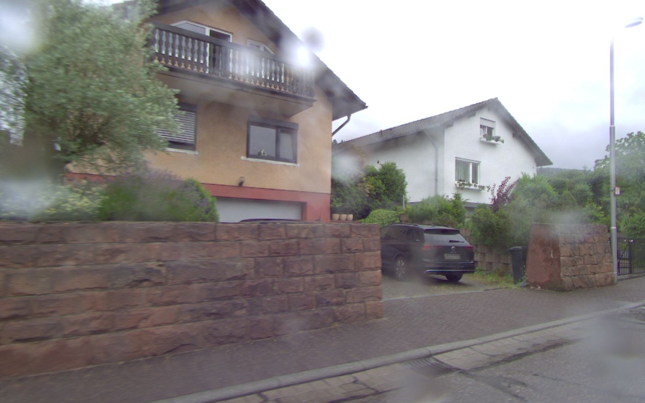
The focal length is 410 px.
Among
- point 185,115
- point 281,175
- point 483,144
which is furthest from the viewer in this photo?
point 483,144

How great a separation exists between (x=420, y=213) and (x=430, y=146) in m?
8.15

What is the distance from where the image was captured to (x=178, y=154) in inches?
485

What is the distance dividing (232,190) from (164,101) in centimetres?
659

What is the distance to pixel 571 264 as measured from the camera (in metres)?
9.48

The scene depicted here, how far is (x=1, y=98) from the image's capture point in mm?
5257

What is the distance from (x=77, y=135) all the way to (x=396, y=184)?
1313cm

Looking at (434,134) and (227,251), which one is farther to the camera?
(434,134)

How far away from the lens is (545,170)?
27153 millimetres

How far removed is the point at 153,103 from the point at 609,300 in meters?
8.69

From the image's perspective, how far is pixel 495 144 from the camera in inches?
940

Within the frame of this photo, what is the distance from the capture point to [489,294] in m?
8.02

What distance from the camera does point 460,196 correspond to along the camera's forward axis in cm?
1853

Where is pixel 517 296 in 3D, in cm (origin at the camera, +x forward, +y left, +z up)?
(792, -376, -176)

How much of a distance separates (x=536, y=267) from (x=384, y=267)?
4.46 meters

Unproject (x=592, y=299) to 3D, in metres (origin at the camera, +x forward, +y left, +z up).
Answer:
(7.75, -5.05, -1.77)

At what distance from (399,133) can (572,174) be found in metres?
11.7

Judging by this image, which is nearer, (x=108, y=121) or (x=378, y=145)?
(x=108, y=121)

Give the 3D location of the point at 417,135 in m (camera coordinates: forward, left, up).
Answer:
(22.70, -5.20, 3.47)

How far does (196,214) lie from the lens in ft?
20.2

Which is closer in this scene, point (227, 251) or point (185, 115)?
point (227, 251)

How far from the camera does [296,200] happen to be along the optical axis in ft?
49.4

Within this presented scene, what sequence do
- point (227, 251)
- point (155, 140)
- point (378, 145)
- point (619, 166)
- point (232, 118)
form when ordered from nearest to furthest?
point (227, 251) < point (155, 140) < point (232, 118) < point (378, 145) < point (619, 166)
